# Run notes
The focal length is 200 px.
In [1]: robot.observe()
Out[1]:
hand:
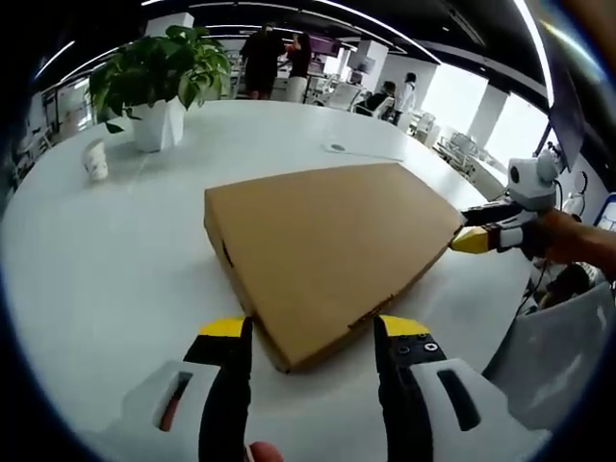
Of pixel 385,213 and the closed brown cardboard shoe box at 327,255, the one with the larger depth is pixel 385,213.
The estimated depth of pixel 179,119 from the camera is 36.3 centimeters.
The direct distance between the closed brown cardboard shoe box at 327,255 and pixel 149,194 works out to 32.0 centimeters.
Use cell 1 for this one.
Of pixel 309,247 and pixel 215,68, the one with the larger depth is pixel 215,68.
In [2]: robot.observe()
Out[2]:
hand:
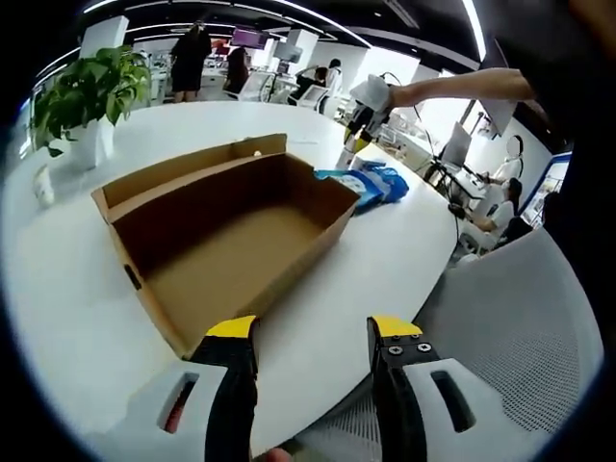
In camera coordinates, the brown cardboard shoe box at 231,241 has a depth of 26.9 centimeters.
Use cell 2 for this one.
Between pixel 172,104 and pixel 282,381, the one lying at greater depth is pixel 172,104.
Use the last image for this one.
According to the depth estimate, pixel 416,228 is 48.1 centimeters from the camera.
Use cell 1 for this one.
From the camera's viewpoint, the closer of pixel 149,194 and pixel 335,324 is pixel 335,324.
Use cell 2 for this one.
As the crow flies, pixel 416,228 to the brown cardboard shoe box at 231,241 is 43.5 centimeters.
